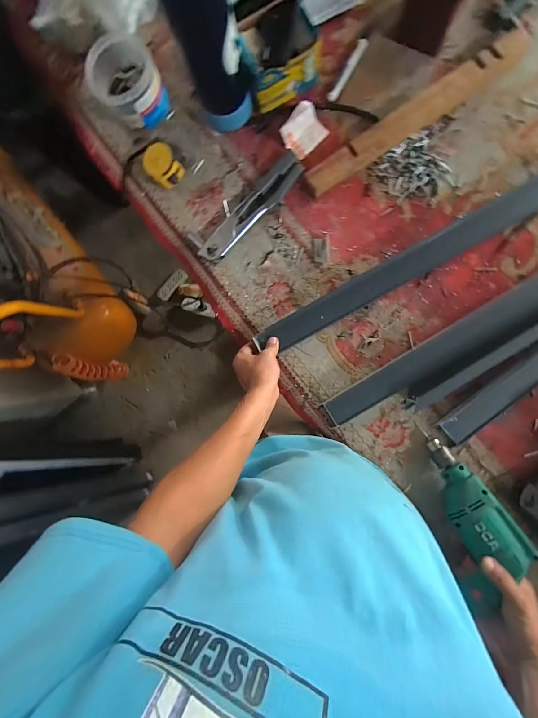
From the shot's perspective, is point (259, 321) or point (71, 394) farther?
point (71, 394)

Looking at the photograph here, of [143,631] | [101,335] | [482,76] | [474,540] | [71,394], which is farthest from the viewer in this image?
[71,394]

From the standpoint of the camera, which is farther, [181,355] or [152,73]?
[181,355]

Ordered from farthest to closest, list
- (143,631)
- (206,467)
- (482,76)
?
(482,76), (206,467), (143,631)

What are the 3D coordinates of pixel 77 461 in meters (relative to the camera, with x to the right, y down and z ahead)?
(-0.744, 0.396, 1.227)

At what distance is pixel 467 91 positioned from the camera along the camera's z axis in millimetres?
536

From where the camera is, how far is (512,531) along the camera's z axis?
0.466 m

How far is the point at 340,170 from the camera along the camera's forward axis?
56.2 centimetres

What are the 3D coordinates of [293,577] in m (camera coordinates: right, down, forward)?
(0.019, 0.169, 0.244)

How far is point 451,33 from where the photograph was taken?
536 mm

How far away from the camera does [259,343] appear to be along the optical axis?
577 millimetres

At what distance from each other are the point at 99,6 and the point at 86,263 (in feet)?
2.326

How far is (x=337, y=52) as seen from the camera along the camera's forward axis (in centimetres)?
58.1

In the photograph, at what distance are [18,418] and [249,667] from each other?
51.14 inches

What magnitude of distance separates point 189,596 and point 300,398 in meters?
0.416

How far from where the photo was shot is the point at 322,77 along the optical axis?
0.594 meters

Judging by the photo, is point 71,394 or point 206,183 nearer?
point 206,183

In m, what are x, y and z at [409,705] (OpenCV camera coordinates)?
(0.080, 0.197, 0.180)

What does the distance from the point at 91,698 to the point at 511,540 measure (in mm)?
550

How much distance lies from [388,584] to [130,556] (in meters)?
0.217

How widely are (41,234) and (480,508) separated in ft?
4.493

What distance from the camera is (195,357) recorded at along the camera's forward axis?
1.419 m

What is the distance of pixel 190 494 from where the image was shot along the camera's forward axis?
0.359 m
